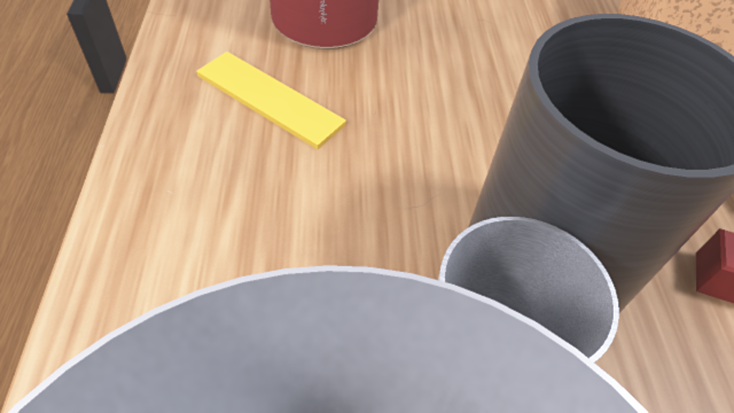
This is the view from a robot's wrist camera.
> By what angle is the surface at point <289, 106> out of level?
0°
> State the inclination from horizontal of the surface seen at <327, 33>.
90°
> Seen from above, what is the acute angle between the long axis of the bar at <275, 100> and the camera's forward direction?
58°
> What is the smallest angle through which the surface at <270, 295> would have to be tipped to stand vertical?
5°
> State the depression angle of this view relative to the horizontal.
53°
